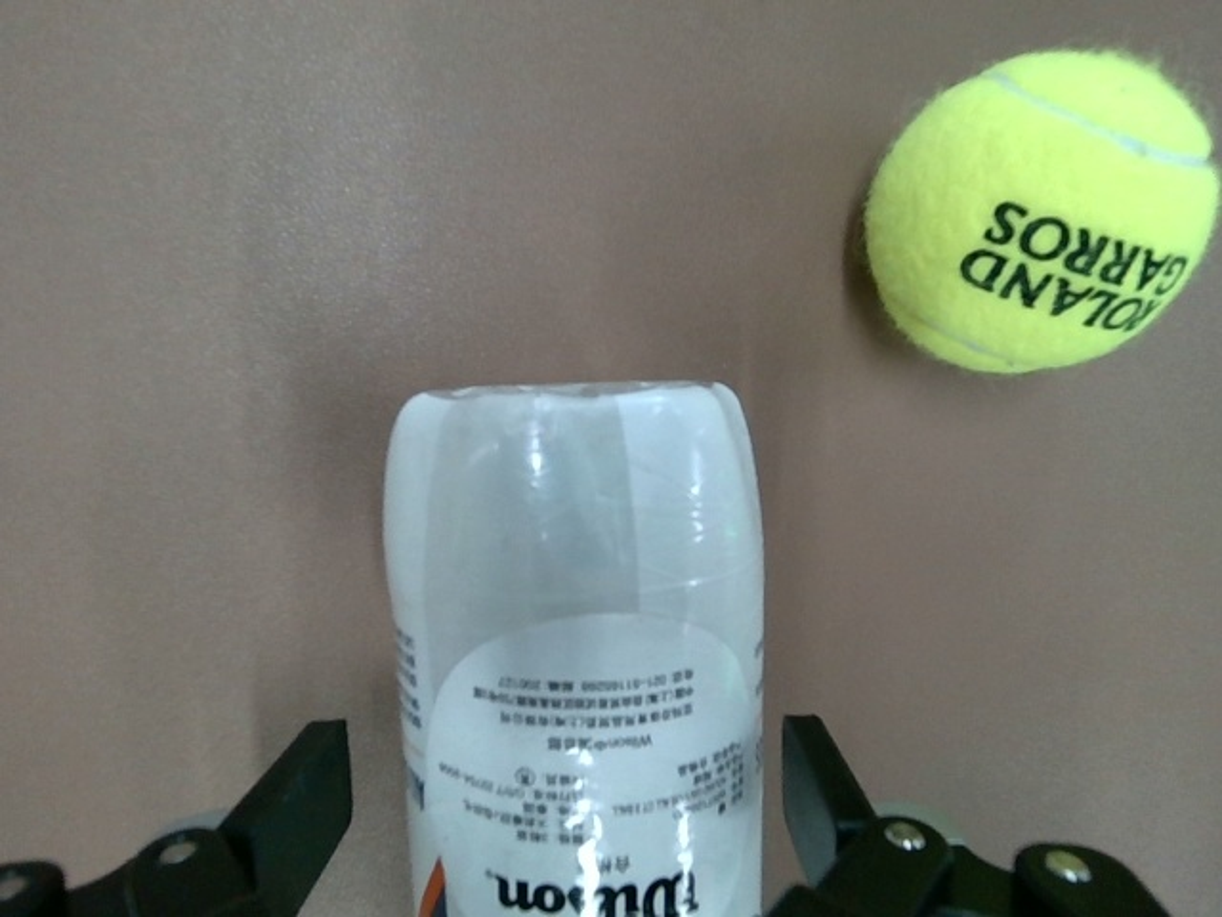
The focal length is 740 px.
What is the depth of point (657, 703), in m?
0.123
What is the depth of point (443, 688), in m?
0.129
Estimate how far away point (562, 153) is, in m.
0.176
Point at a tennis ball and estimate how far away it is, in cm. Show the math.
Position in the image: (1041, 213)
Endpoints: (1012, 58), (1071, 364)
Size in pixels = √((1071 - 1012)² + (364 - 58)²) = 312 px
Physical size ≈ 6.5 cm
Distance = focal length · physical size / size in pixels = 740 · 6.5 / 312 = 15.4 cm
